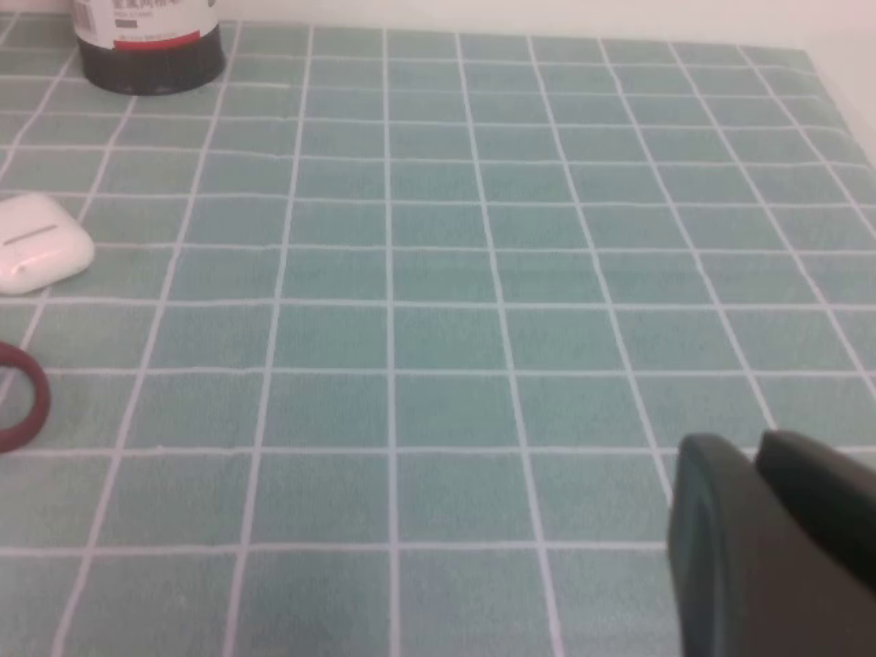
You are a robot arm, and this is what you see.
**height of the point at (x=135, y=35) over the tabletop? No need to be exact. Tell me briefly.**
It's 3 cm up.

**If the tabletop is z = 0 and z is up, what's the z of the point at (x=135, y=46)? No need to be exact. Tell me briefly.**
Its height is 2 cm.

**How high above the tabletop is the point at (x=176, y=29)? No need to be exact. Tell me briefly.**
It's 3 cm up.

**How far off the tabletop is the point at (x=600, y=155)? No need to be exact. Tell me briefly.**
It's 0 cm up.

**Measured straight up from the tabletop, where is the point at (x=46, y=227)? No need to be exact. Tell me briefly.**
Its height is 2 cm.

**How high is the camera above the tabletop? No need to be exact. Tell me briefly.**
The camera is at 23 cm.

